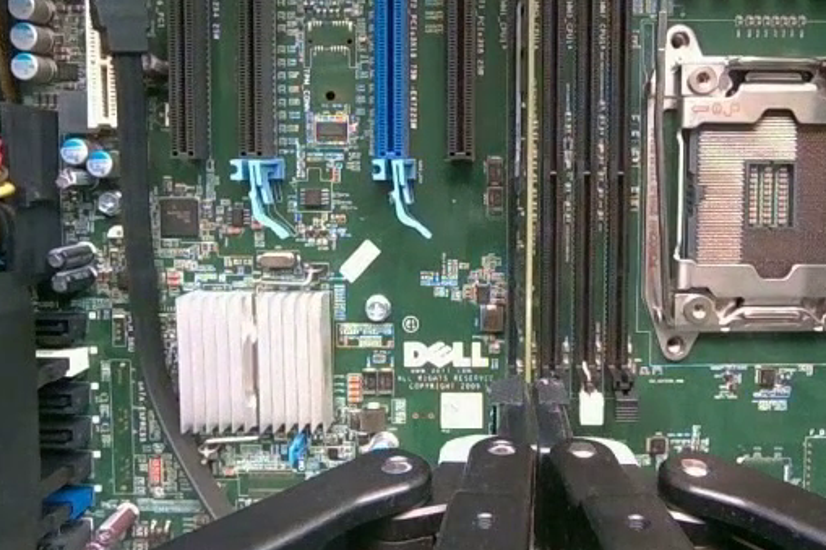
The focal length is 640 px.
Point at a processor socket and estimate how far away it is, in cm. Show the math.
Position in the image: (768, 203)
Edges: (766, 56), (768, 330)
Span in pixels = sqrt((768 - 766)**2 + (330 - 56)**2) = 274 px
Actual span ~ 8.4 cm
Distance from the camera = focal length * actual span / span in pixels = 640 * 8.4 / 274 = 19.6 cm
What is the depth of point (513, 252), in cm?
19.8
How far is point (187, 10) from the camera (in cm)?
18.5
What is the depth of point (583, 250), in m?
0.196
